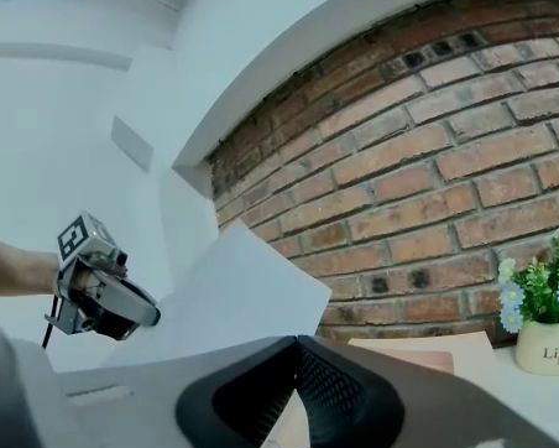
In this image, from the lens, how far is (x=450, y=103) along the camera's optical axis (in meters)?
0.226

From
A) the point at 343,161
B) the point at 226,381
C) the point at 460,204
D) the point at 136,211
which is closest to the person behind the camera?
the point at 226,381

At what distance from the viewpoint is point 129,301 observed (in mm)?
176

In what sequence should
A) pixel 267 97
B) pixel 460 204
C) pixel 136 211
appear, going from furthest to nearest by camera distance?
pixel 136 211 → pixel 267 97 → pixel 460 204

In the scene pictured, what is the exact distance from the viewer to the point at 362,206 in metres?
0.345

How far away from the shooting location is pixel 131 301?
178 mm

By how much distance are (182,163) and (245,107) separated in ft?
1.073

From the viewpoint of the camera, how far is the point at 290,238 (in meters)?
0.467

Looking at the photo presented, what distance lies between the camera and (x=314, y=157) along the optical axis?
421 millimetres

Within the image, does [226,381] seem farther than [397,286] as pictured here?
No

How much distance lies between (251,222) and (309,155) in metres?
0.260

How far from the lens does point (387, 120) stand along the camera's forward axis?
0.308 m

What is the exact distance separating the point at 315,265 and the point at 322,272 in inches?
0.88

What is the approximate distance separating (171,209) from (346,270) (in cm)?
59.2

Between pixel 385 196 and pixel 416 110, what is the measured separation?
0.176m

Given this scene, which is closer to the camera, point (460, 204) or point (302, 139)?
point (460, 204)

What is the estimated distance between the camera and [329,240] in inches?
15.49

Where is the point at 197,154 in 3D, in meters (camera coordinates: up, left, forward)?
(0.249, 0.291, 0.631)

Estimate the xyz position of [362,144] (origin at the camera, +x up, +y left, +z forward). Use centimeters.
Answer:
(16.4, -16.4, 34.4)

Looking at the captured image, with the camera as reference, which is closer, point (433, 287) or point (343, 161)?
point (433, 287)

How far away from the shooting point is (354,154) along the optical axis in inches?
14.08

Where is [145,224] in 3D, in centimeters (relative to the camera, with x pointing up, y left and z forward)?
(0.7, 48.4, 60.9)

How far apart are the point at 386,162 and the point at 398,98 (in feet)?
0.448
